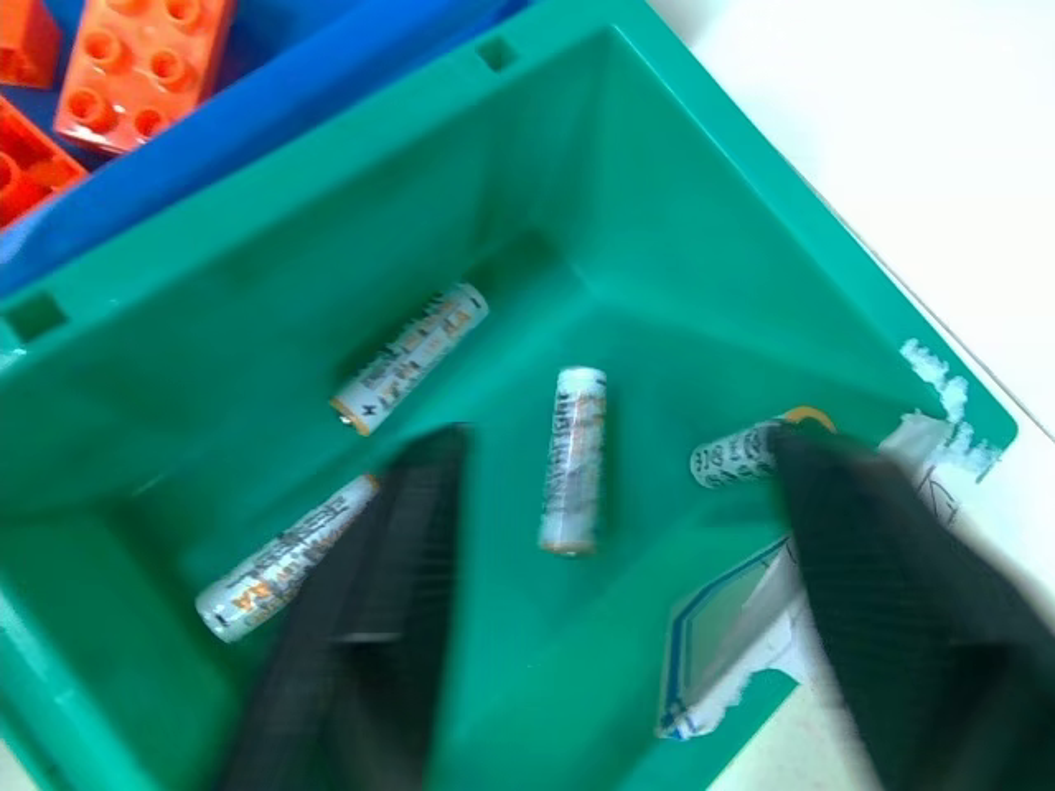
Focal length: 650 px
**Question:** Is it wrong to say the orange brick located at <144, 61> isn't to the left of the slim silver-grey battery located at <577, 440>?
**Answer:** yes

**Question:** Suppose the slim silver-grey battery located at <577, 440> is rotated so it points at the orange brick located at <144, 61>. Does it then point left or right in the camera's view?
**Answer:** left

